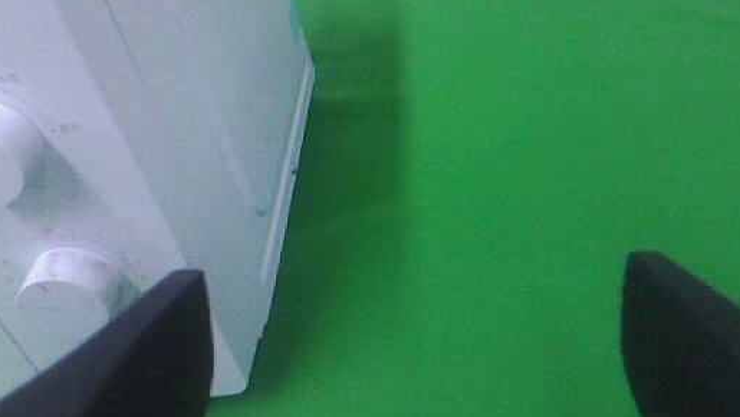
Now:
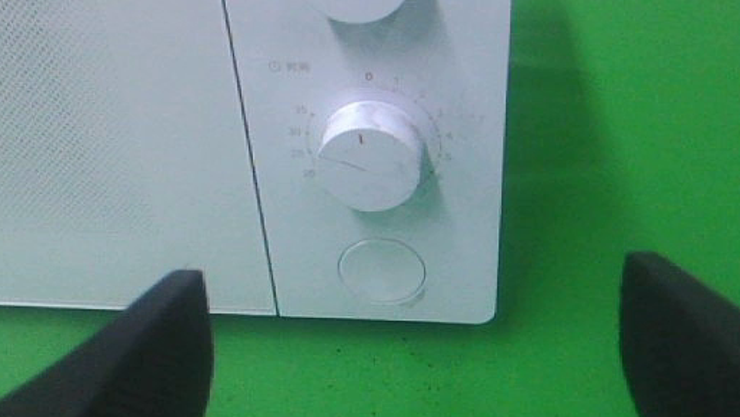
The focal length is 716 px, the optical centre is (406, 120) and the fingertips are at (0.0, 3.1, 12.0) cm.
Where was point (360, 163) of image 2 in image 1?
[53, 305]
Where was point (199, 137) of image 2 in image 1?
out of view
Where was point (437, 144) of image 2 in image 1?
[130, 270]
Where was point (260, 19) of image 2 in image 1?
out of view
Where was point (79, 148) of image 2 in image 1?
out of view
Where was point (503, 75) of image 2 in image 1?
[155, 209]
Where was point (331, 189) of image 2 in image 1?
[40, 326]
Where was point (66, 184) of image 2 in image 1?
out of view
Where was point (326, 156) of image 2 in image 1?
[22, 304]
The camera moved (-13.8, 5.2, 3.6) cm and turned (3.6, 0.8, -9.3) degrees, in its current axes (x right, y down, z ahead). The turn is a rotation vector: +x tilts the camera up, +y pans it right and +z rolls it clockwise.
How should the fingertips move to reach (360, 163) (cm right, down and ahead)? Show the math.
Same point in image 1: (53, 305)
Lens distortion: small
Without the rotation = (53, 305) rotated by (-3.6, -0.8, 9.3) degrees = (5, 293)
Disparity in x = 5 − 360 = -355 px
Pixels from centre = 5 − 406 = -401 px
Depth = (focal length × move right − pixels from centre × move ahead) ÷ disparity = (716 × (-13.8) − (-401) × 3.6) ÷ (-355) = (-9880.8 − (-1443.6)) ÷ (-355) = -8437.2 ÷ (-355) = 23.8 cm
Right of the camera = (x − centre x) × depth ÷ focal length = (360 − 406) × 23.8 ÷ 716 = -1.5 cm
Down from the camera = (y − centre y) × depth ÷ focal length = (163 − 120) × 23.8 ÷ 716 = 1.4 cm
From the fingertips = (right, down, depth) − fingertips = (-1.5, 1.4, 23.8) − (0.0, 3.1, 12.0) = (-1.5, -1.7, 11.8) cm
Would closing now pinch that exact spot? no
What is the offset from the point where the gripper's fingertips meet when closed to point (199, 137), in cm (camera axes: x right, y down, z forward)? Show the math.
Same point in image 1: out of view, so can't triangulate
Estimated depth ≈ 26.2 cm
Right of the camera = (x − centre x) × depth ÷ focal length = (199 − 406) × 26.2 ÷ 716 = -7.6 cm
Down from the camera = (y − centre y) × depth ÷ focal length = (137 − 120) × 26.2 ÷ 716 = 0.6 cm
From the fingertips = (right, down, depth) − fingertips = (-7.6, 0.6, 26.2) − (0.0, 3.1, 12.0) = (-7.6, -2.5, 14.2) cm
Would closing now pinch that exact spot? no
